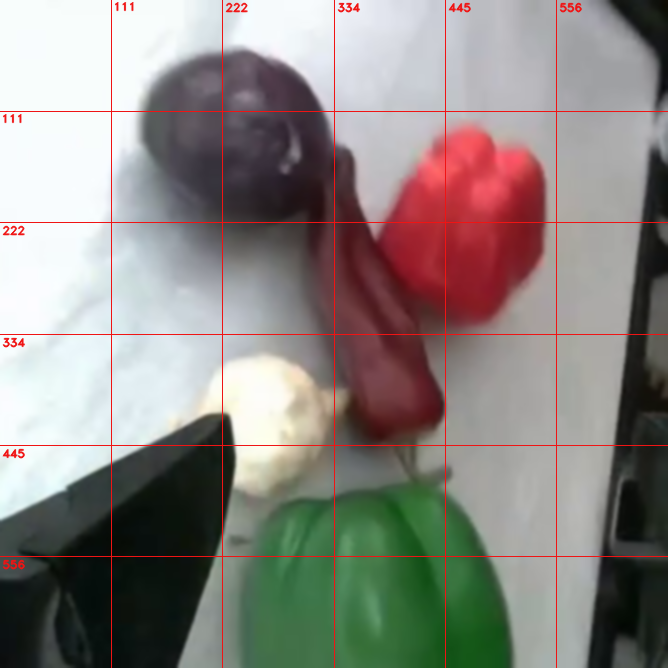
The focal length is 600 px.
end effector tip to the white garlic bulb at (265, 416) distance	87mm
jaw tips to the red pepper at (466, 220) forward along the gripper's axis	131mm
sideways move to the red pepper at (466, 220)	22mm right
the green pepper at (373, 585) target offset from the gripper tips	12mm left, 59mm down, 30mm forward
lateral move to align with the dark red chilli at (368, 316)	15mm left
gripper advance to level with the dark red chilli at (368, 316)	121mm
